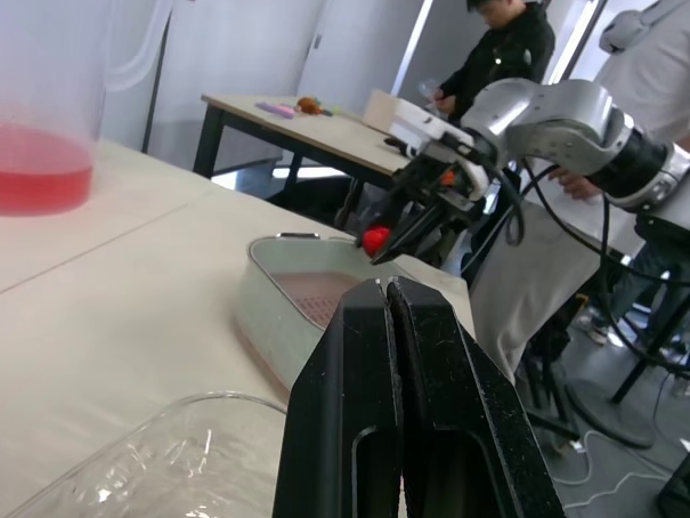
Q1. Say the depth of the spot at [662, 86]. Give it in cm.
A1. 90.7 cm

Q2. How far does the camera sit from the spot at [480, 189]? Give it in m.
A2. 0.352 m

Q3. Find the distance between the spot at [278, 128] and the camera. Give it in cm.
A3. 121.2 cm

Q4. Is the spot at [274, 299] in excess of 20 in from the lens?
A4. nope

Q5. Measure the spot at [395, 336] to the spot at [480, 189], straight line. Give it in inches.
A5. 12.0 in

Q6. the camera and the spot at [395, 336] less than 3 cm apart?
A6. nope

